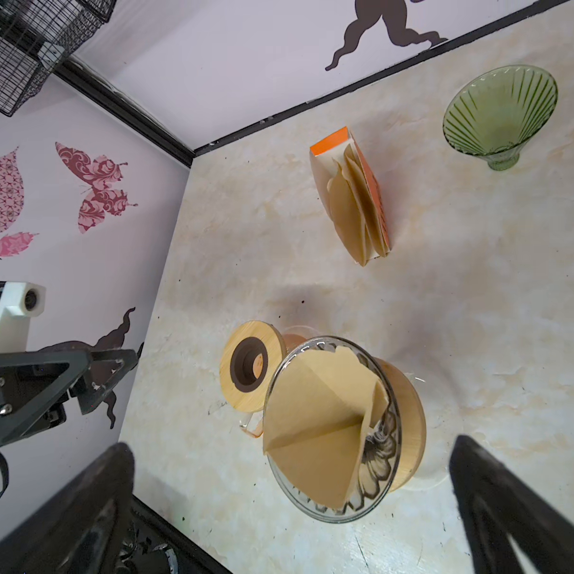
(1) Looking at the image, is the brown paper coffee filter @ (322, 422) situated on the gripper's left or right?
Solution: right
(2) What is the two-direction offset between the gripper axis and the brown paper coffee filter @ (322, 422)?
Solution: Go 0.03 m right and 0.14 m down.
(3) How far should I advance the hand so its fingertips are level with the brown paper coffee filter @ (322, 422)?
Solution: About 0.12 m along the axis.
